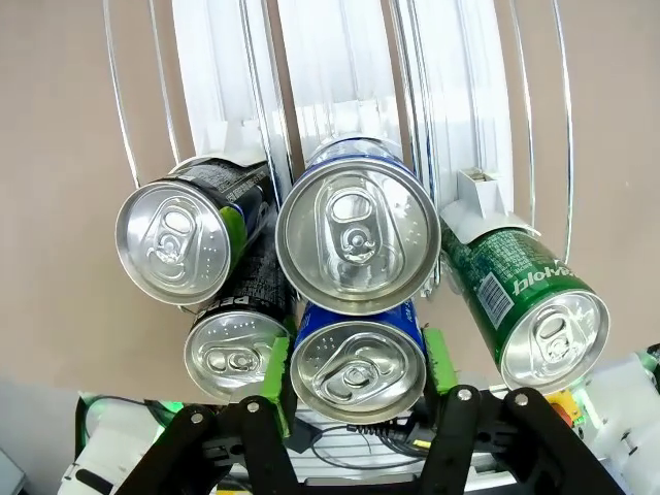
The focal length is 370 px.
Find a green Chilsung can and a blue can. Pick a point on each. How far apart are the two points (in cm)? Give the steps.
Green Chilsung can: at (541, 320), depth ≈ 12.1 cm
Blue can: at (358, 366), depth ≈ 12.6 cm
Offset across the image ≈ 7.0 cm
Depth offset = 12.6 - 12.1 = 0.5 cm
Total distance = √(offset across the image² + depth offset²) = √(7.0² + 0.5²) = 7.0 cm
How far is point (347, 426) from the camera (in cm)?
49.9
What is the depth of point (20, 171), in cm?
26.0
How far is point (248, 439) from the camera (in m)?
0.091
